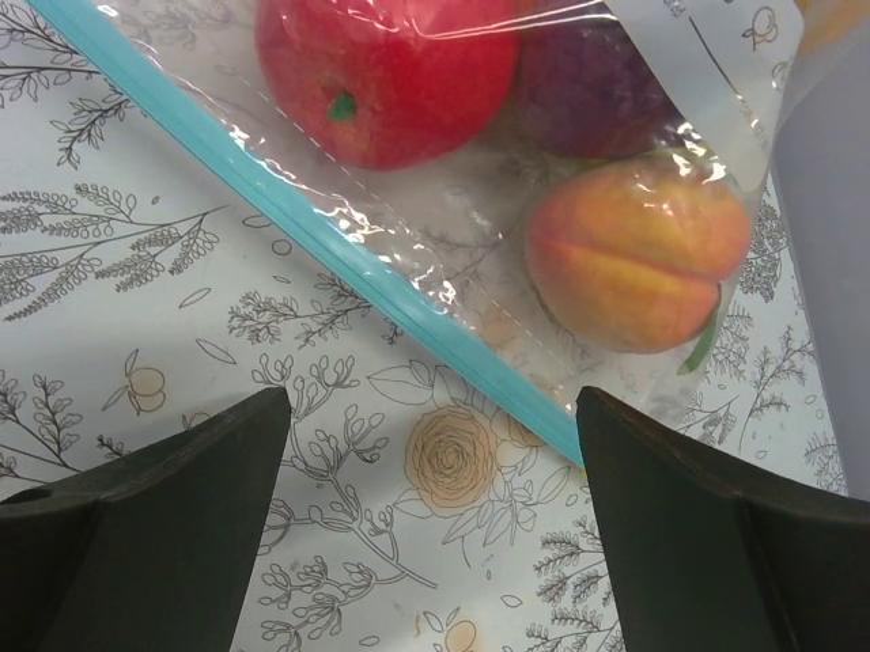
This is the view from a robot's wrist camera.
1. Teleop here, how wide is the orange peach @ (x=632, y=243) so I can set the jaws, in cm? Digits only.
6.8
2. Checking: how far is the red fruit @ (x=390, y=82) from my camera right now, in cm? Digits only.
14.0
